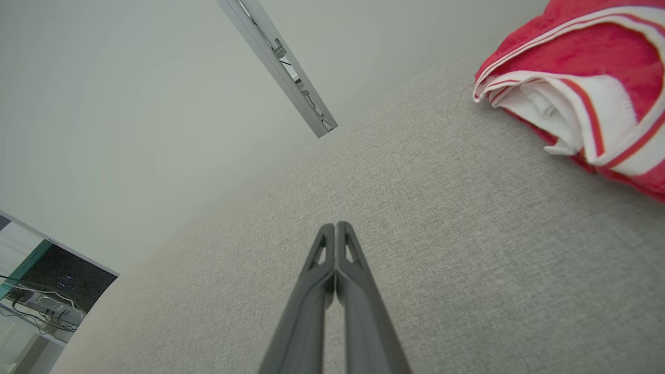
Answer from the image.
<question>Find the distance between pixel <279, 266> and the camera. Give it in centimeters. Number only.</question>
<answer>23.7</answer>
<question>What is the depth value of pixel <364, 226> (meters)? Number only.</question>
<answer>0.213</answer>
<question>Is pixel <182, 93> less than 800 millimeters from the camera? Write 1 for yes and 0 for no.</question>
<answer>1</answer>
